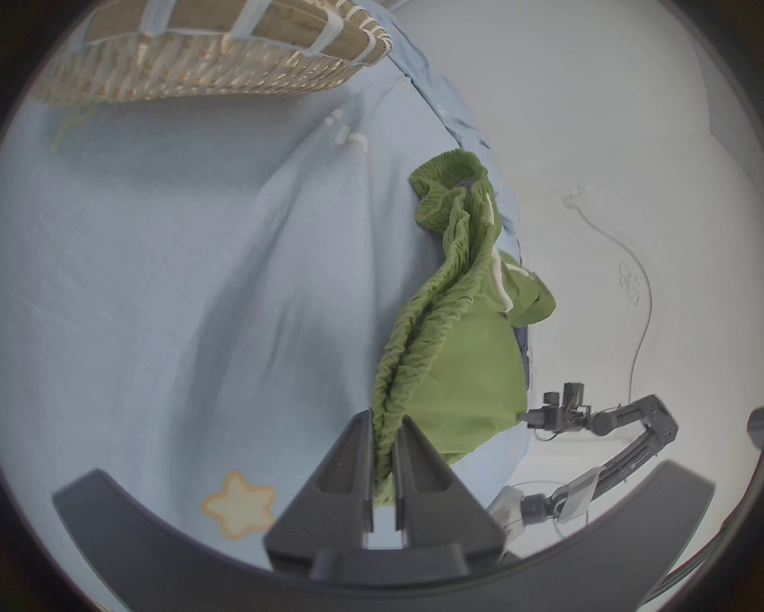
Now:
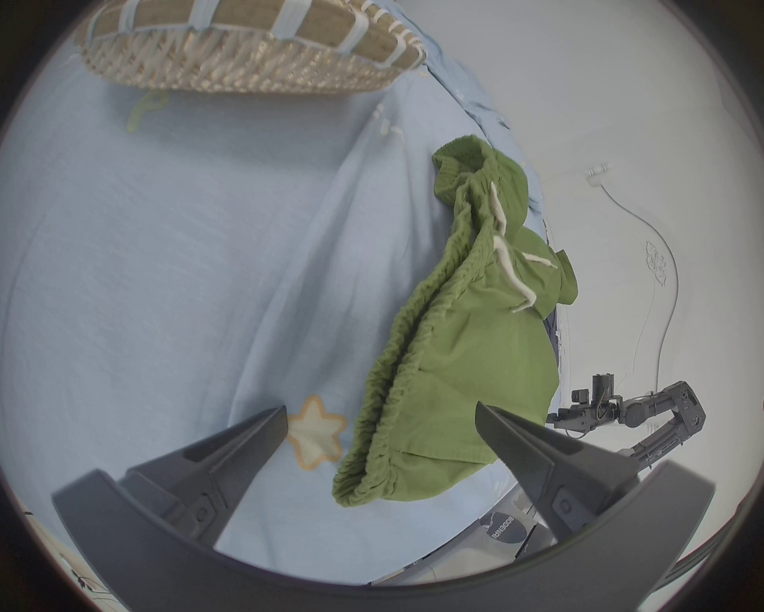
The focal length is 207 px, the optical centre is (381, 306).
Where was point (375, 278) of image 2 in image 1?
[302, 325]
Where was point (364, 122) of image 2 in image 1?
[314, 129]
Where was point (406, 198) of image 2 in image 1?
[356, 221]
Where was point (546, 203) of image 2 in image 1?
[520, 224]
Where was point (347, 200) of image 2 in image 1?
[271, 226]
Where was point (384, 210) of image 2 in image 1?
[322, 237]
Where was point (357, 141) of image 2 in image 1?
[299, 150]
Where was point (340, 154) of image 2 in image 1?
[272, 167]
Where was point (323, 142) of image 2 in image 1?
[253, 152]
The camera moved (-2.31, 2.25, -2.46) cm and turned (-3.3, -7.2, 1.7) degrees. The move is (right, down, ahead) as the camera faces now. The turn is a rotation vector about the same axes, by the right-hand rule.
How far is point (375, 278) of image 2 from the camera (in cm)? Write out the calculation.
Same point in image 1: (302, 325)
Lens distortion: small
With the camera's turn undone = (302, 325) rotated by (3.3, 7.2, -1.7) degrees = (331, 314)
Disparity in x = 331 - 375 = -44 px
Pixels from centre = 331 - 381 = -50 px
Depth = (focal length * move right - pixels from centre * move ahead) / disparity = (207 * (-2.31) - (-50) * (-2.46)) / (-44) = (-478.17 - 123) / (-44) = -601.17 / (-44) = 13.7 cm
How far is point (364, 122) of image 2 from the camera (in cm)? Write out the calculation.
Same point in image 1: (314, 129)
Lens distortion: too large to triangulate
Estimated depth ≈ 13.7 cm
